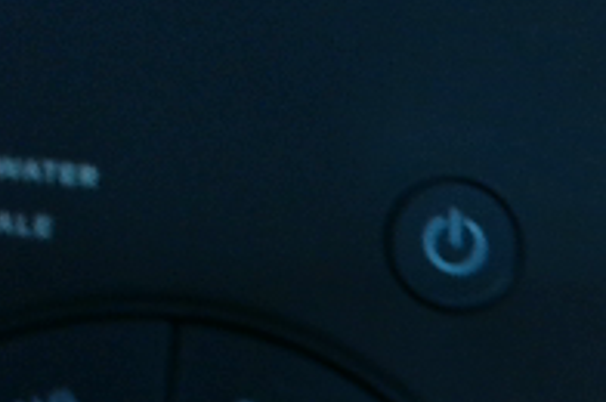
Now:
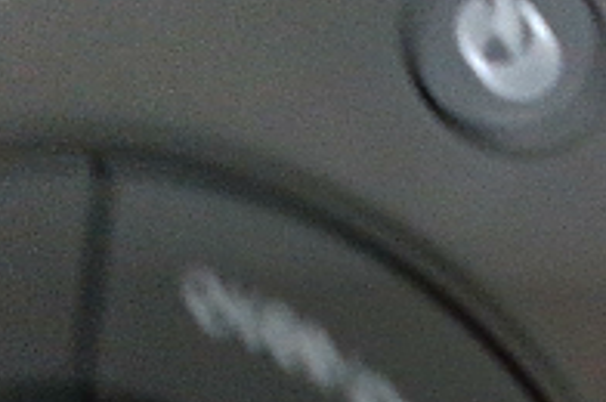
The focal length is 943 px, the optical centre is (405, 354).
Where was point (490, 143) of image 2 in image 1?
[434, 309]
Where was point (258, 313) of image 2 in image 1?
out of view
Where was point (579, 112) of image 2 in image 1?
[494, 290]
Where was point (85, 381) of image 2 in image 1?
out of view
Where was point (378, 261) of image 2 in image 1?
[360, 389]
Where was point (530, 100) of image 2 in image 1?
[461, 280]
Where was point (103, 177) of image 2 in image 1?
[176, 328]
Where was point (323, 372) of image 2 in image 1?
out of view
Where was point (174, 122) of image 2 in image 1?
[223, 288]
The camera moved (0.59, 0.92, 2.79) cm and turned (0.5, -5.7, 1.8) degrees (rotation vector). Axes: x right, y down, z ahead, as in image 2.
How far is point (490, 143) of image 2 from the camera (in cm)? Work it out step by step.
Match in image 1: (434, 309)
Lens distortion: small
Corrected for the turn = (434, 309) rotated by (-0.5, 5.7, -1.8) degrees = (527, 315)
Shift in y = 315 − 143 = 172 px
Pixels from centre = 315 − 354 = -39 px
Depth = (focal length × move down − pixels from centre × move ahead) ÷ shift = (943 × 0.92 − (-39) × 2.79) ÷ 172 = (867.56 − (-108.81)) ÷ 172 = 976.37 ÷ 172 = 5.7 cm
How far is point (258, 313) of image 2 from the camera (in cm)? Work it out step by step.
Match in image 1: out of view, so can't triangulate
Depth ≈ 5.4 cm
